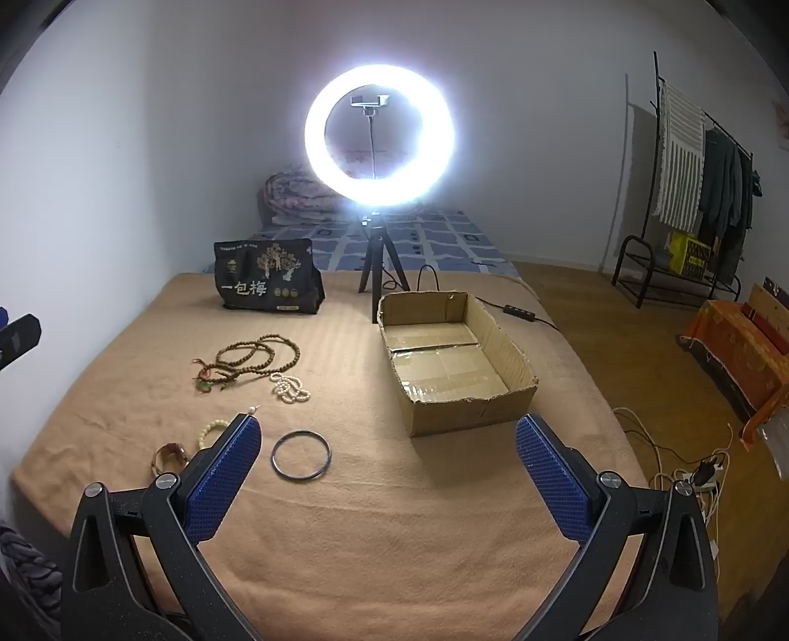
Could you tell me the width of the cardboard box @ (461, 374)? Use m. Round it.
0.18 meters
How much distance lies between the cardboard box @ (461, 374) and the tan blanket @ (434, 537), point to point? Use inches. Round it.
10 inches
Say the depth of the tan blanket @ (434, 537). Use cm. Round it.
24 centimeters
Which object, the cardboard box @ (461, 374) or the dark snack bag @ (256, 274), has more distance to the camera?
The dark snack bag
